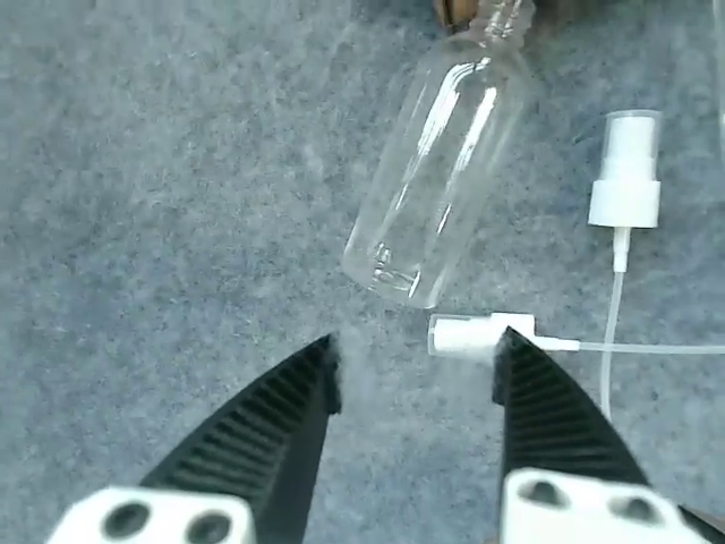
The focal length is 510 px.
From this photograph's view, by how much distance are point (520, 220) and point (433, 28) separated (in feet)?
0.269

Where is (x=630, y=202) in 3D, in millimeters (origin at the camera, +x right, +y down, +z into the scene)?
(95, -25, 182)

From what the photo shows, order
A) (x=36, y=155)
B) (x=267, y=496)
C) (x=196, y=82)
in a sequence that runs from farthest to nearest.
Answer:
1. (x=36, y=155)
2. (x=196, y=82)
3. (x=267, y=496)

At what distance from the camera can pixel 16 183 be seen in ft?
0.815

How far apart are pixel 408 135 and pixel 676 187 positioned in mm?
103

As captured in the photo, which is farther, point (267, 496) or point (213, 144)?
point (213, 144)

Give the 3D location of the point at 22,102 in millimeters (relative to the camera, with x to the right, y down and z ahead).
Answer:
(-159, -79, 239)

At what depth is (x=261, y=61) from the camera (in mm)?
214

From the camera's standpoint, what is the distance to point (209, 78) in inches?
8.64

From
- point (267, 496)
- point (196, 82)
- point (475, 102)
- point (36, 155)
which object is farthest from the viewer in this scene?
point (36, 155)

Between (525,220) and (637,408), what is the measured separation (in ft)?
0.298

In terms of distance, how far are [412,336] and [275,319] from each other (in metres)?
0.063

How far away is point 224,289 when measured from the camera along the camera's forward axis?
0.779ft

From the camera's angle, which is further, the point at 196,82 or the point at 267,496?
the point at 196,82

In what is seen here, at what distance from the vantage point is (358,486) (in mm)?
244

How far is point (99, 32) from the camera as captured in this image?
22.5cm

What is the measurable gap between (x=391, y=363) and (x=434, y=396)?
0.079ft

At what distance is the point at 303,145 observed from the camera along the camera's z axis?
0.217m

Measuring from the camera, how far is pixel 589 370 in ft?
0.697

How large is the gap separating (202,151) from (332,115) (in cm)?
6.1

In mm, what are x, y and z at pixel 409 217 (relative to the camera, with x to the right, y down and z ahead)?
(20, -23, 214)

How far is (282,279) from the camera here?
0.231 m

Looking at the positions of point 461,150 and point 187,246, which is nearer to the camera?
point 461,150
